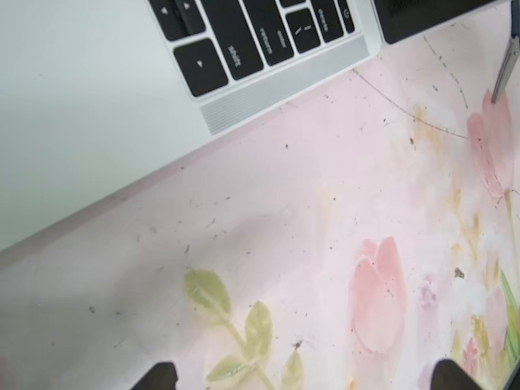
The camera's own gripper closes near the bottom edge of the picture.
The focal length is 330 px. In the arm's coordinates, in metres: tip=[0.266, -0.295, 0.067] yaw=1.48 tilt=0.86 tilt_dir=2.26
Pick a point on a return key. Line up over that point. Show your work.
Return key: at (272, 36)
Going straight down, the gripper lands at: (221, 333)
Offset right in the image ≈ 0.016 m
Offset up in the image ≈ 0.119 m
Image right, in the arm's axes = (cos(yaw), sin(yaw)) = (cos(1.48), sin(1.48)) = (0.091, 0.996)
Image up, in the arm's axes = (-sin(yaw), cos(yaw)) = (-0.996, 0.091)
Move = offset right × image right + offset up × image up = 0.016 × (0.091, 0.996) + 0.119 × (-0.996, 0.091) = (-0.117, 0.027) m
Target = tip + move = (0.266, -0.295) + (-0.117, 0.027) = (0.149, -0.268) m
Length of the move = √((-0.117)² + 0.027²) = 0.120 m
Lined up to begin with (within 0.02 m)? 0.120 ≥ 0.02, so no
